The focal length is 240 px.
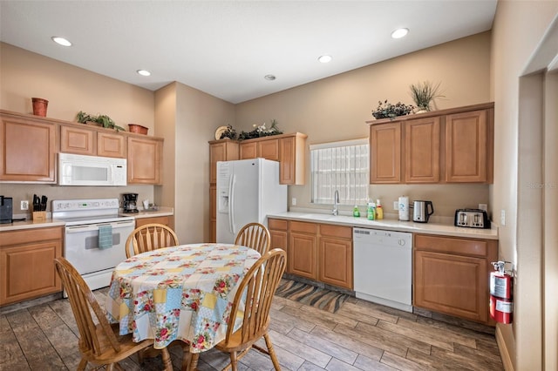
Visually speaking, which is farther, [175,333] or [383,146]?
[383,146]

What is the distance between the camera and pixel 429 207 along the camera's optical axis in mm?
2914

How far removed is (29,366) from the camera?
1832 millimetres

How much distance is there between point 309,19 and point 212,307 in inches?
109

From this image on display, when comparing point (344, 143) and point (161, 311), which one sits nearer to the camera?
point (161, 311)

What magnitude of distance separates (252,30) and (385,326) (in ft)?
11.1

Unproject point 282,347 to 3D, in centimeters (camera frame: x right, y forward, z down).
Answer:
(3, 206, 138)

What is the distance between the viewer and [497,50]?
2.31m

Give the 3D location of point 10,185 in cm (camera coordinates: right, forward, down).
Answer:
(-327, 297, -1)

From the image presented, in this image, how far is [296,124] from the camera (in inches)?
164

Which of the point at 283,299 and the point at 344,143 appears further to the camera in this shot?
the point at 344,143

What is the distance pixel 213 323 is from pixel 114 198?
3.35 m

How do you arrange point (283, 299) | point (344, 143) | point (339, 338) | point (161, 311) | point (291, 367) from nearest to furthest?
point (161, 311) → point (291, 367) → point (339, 338) → point (283, 299) → point (344, 143)

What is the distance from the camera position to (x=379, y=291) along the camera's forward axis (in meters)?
2.77

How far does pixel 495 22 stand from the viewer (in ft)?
7.96

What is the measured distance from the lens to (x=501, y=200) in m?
2.08

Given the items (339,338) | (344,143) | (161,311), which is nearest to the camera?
(161,311)

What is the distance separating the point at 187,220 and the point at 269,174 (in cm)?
165

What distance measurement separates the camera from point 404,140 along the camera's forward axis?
291 cm

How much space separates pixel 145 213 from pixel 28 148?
1.53 m

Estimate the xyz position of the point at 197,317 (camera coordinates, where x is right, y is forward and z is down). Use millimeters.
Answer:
(-468, 1398, 759)

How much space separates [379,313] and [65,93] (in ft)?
16.3

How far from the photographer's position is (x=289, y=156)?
3.90 meters
